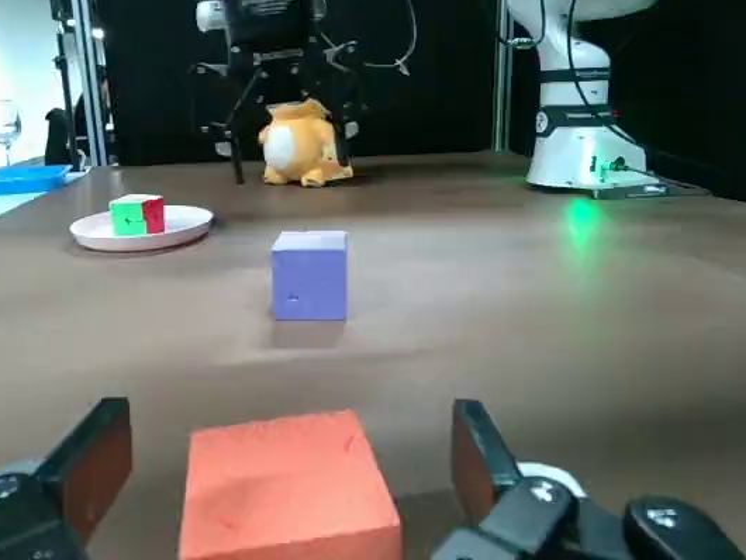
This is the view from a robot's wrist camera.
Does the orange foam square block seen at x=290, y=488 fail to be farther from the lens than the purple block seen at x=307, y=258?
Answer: Yes.
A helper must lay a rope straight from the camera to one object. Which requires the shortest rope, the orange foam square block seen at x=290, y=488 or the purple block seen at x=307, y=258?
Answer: The orange foam square block.
